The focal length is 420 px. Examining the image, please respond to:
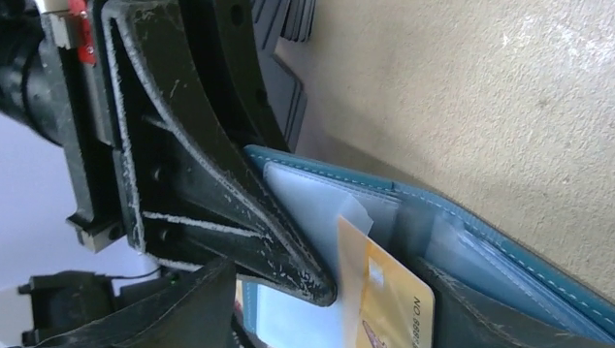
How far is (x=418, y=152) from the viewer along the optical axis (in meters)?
0.147

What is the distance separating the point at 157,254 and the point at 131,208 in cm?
2.2

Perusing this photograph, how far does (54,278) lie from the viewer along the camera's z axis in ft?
1.249

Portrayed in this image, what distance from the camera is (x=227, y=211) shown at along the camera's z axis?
16.0 centimetres

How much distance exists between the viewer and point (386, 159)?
162 mm

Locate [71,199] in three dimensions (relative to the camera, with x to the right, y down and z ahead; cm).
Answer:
(-35.1, 3.8, 63.6)

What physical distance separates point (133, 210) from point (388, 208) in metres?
0.097

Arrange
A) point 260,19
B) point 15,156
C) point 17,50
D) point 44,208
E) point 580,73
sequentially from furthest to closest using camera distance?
point 44,208 > point 15,156 > point 260,19 > point 17,50 > point 580,73

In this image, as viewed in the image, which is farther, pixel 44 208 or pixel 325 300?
pixel 44 208

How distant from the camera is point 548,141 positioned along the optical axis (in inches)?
4.18

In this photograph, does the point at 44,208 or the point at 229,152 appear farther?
the point at 44,208

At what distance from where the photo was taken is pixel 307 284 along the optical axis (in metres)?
0.158

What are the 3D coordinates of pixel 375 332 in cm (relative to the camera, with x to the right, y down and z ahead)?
(2.4, 5.5, 14.4)

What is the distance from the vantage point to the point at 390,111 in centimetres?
15.7

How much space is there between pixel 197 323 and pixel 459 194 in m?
0.087

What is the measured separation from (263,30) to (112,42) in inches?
3.43

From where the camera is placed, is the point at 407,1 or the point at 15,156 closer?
the point at 407,1

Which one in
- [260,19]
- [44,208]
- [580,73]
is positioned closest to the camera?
[580,73]

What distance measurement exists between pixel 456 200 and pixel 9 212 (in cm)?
65.5

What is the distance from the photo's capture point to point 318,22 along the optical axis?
7.49 inches

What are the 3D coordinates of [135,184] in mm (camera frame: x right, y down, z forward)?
(-62, 4, 155)

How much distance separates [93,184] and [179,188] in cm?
3.1

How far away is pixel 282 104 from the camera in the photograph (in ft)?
0.735
